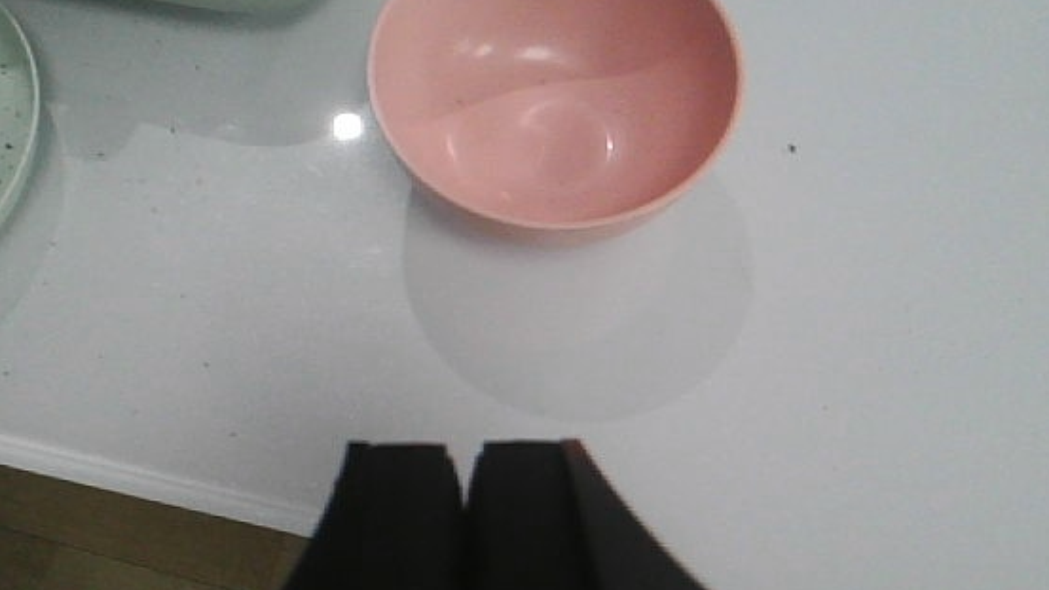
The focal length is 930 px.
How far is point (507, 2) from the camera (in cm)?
37.3
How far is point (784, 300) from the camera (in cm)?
36.1
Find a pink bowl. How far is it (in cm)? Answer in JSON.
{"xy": [556, 65], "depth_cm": 38.9}
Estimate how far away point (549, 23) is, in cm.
38.1
